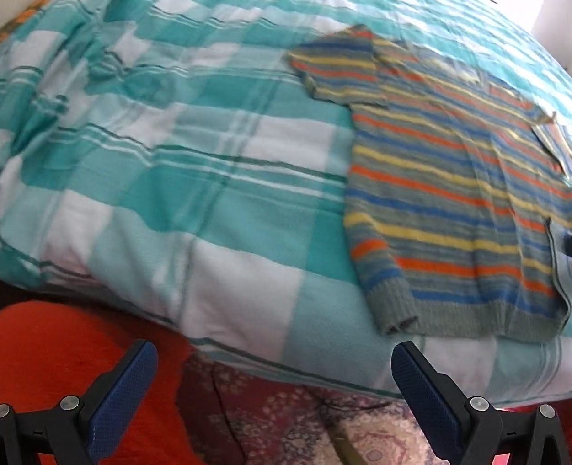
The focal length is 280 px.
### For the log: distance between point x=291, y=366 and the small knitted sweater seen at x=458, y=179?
23.6 centimetres

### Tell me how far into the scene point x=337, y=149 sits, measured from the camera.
25.8 centimetres

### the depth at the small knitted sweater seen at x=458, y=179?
24.5 centimetres

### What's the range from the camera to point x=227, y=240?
19.9 centimetres

